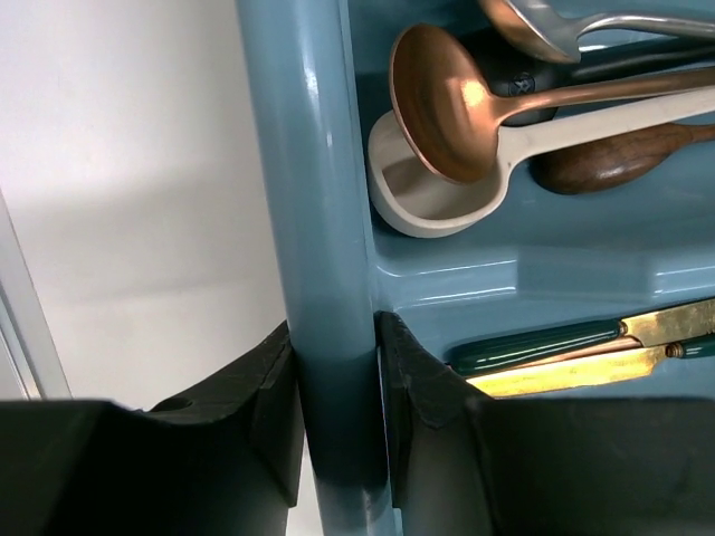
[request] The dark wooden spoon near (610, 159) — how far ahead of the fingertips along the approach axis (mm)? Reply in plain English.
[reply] Approx. 55 millimetres.
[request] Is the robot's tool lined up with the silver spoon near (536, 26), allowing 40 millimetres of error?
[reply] No
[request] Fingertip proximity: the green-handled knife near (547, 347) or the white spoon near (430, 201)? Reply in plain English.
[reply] The white spoon.
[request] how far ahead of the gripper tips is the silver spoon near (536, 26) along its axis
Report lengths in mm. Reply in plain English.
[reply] Looks like 68 millimetres.
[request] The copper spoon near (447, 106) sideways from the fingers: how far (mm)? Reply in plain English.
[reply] 34 millimetres to the right, roughly.
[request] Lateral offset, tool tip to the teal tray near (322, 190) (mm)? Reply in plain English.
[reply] Maybe 3 millimetres to the left.
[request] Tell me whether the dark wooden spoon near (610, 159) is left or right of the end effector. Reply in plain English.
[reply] From what I can see, right.
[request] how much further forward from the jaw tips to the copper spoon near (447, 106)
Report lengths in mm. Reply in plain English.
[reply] 50 millimetres forward.
